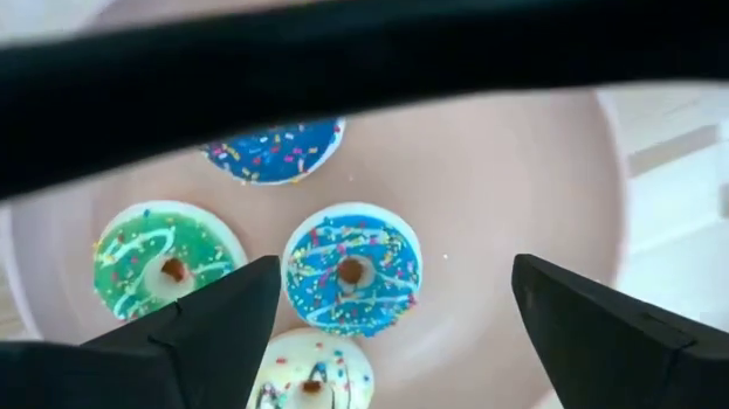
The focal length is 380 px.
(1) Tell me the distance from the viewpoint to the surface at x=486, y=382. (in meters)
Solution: about 0.155m
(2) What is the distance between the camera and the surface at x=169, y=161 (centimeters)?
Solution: about 12.4cm
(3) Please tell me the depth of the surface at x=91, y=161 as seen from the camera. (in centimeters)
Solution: about 12.0cm
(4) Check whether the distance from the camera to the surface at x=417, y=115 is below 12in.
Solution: yes
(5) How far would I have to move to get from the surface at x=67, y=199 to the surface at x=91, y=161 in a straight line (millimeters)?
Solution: about 16mm
